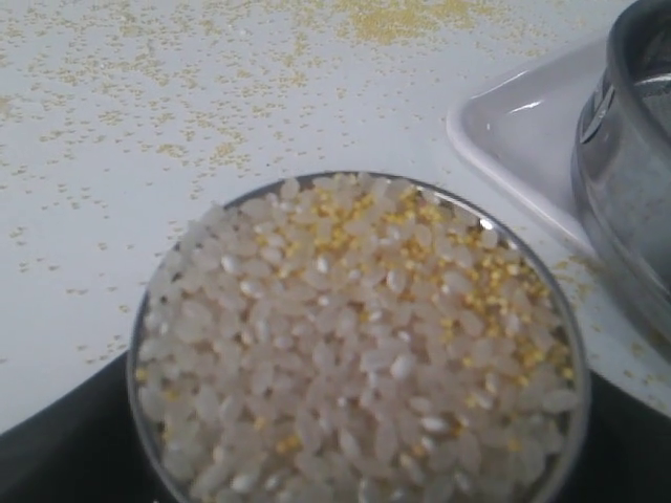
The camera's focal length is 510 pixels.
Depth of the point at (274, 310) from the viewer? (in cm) 8.2 cm
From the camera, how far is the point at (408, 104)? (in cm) 24.4 cm
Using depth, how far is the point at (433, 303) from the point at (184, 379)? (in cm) 4.0 cm
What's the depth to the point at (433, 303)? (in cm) 8.2 cm
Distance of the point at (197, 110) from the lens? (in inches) 9.3 in
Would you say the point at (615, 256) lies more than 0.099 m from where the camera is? yes
